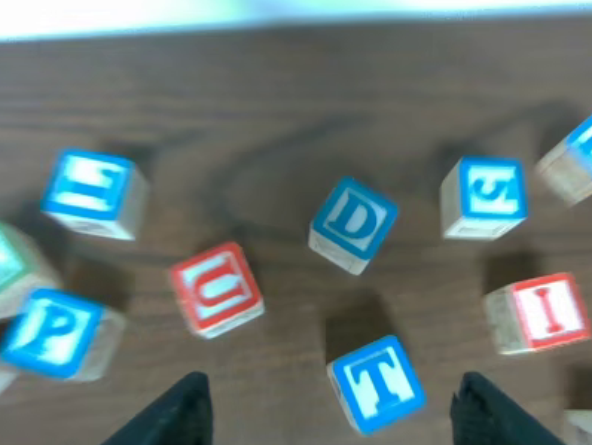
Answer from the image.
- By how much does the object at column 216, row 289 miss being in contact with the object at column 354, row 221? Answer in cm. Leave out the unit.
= 3.0
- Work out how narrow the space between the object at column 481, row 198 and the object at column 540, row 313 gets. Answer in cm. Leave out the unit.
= 2.4
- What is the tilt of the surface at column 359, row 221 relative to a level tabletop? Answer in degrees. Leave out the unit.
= 3
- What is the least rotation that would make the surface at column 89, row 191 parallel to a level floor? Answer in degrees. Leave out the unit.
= 0
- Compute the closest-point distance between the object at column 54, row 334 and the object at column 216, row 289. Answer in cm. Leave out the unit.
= 2.8
